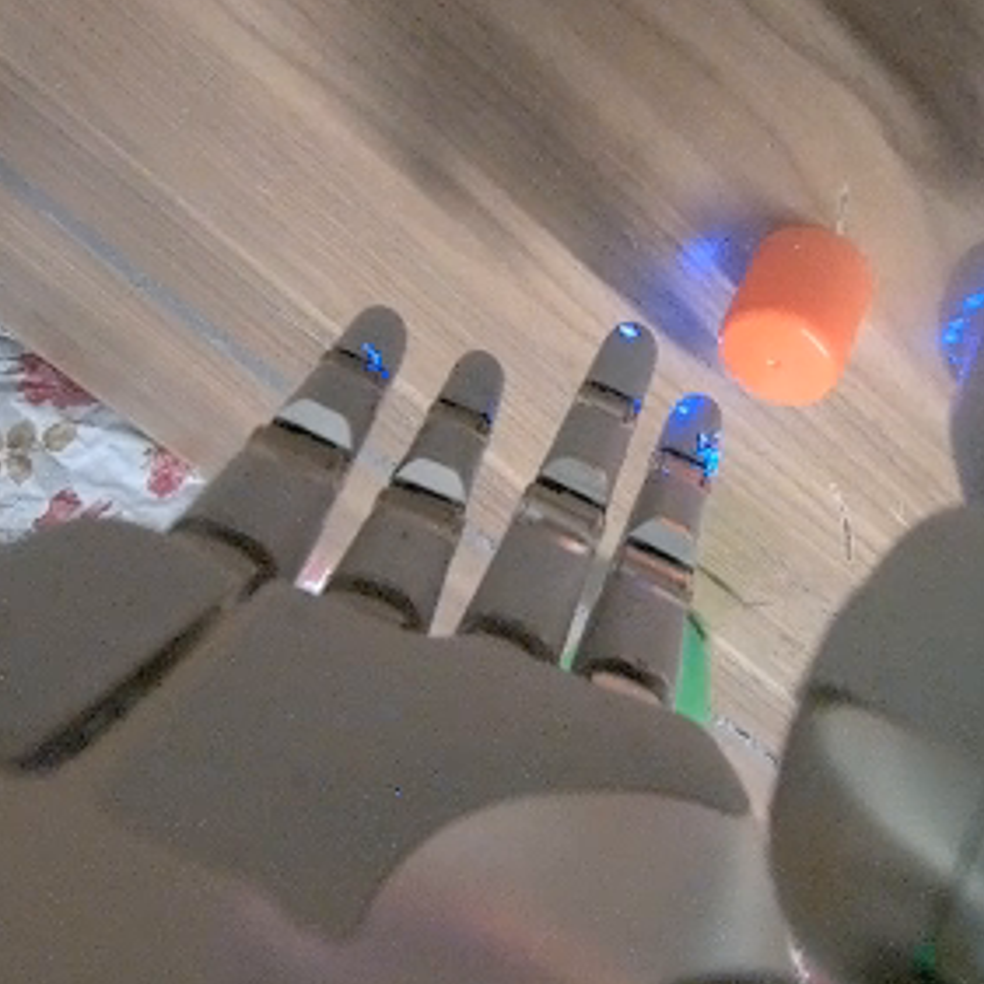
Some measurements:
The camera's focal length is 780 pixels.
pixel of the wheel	No wheel visible.
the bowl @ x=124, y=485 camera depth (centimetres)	Not found.
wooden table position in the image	x=330, y=43
